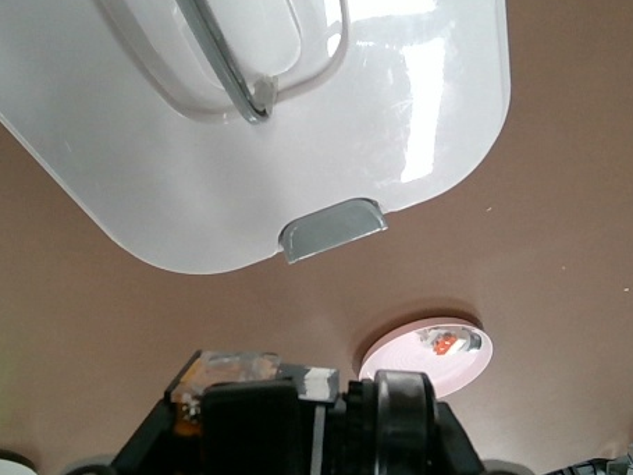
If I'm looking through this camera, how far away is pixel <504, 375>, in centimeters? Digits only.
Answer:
80.6
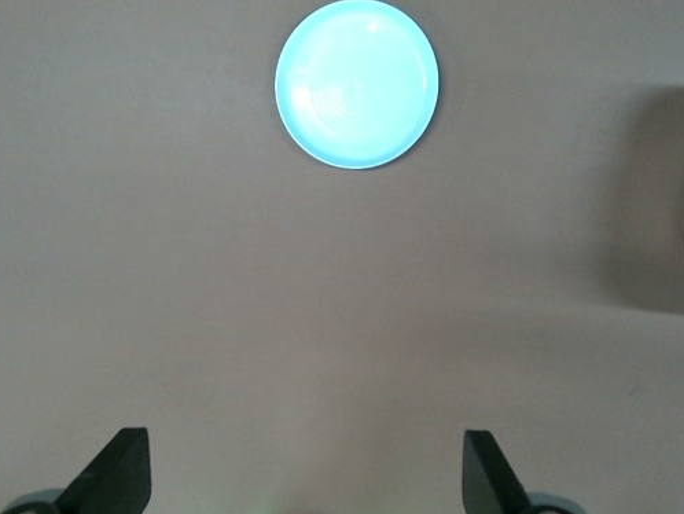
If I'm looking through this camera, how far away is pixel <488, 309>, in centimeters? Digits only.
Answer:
65.5
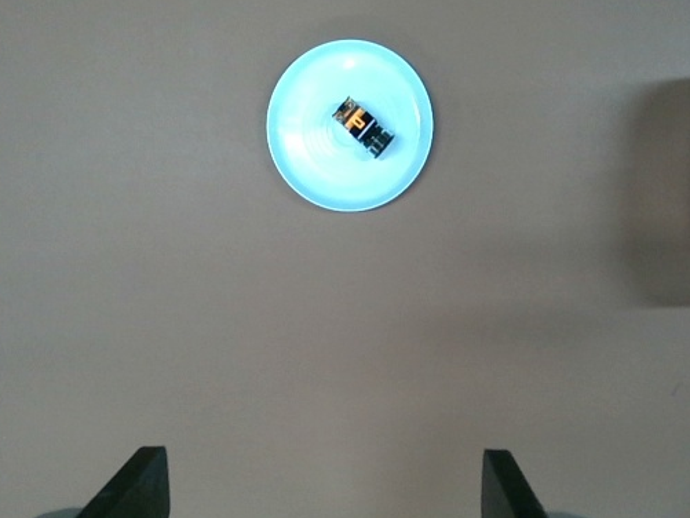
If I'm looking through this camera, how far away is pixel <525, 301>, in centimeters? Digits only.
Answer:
62.9
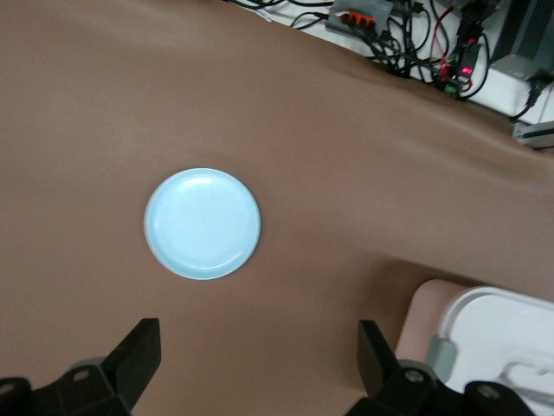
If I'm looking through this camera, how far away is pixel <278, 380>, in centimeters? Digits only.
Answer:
60.6
